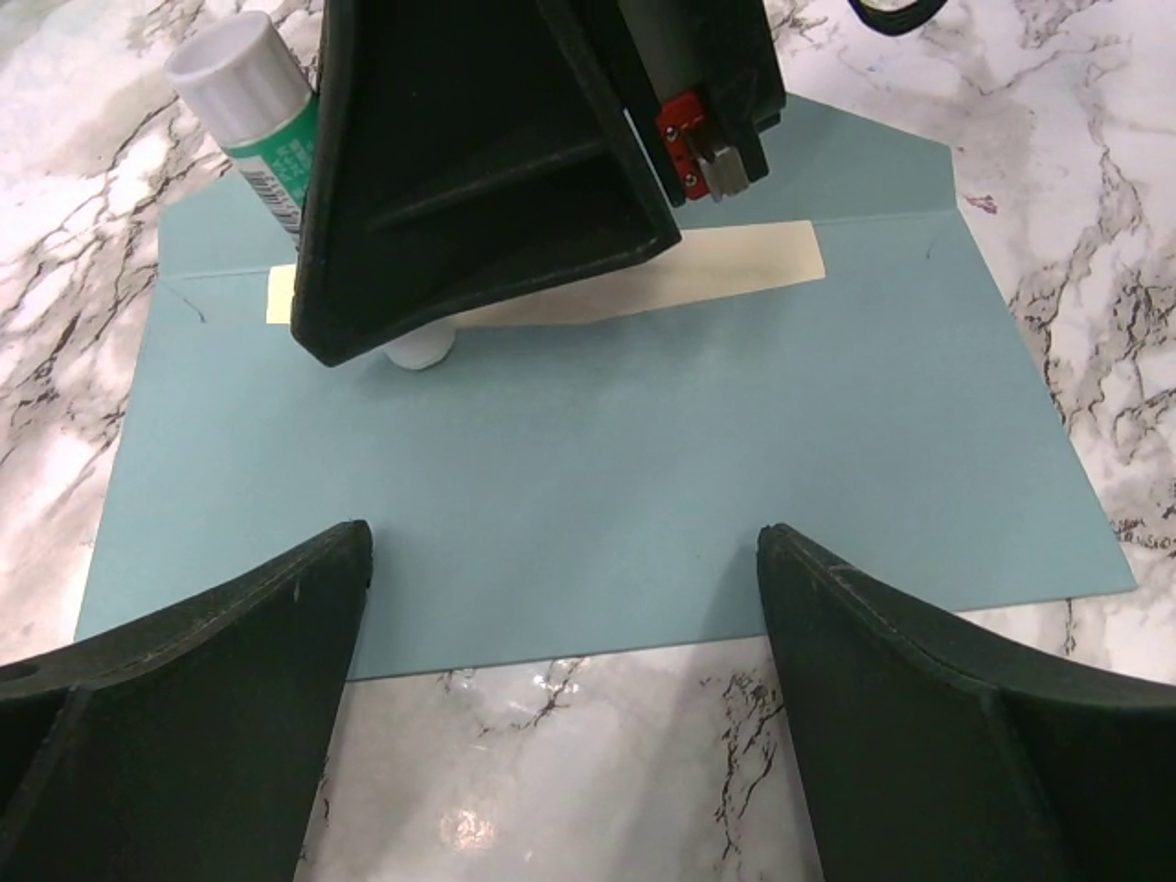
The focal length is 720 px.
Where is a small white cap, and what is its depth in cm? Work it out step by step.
Position in the image: (239, 78)
Edges: (192, 109), (287, 50)
Apparent size = √((287 − 192)² + (109 − 50)²) = 112 px
Actual size ≈ 1.8 cm
Distance = focal length × actual size ÷ apparent size = 720 × 1.8 ÷ 112 = 11.6 cm
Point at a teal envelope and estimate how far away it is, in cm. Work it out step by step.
Position in the image: (565, 487)
Edges: (121, 446), (1019, 337)
Apparent size = √((1019 − 121)² + (446 − 337)²) = 905 px
Actual size ≈ 22.0 cm
Distance = focal length × actual size ÷ apparent size = 720 × 22.0 ÷ 905 = 17.5 cm
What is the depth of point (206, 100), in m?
0.115
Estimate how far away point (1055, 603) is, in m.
0.149
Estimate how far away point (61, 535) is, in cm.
15.6
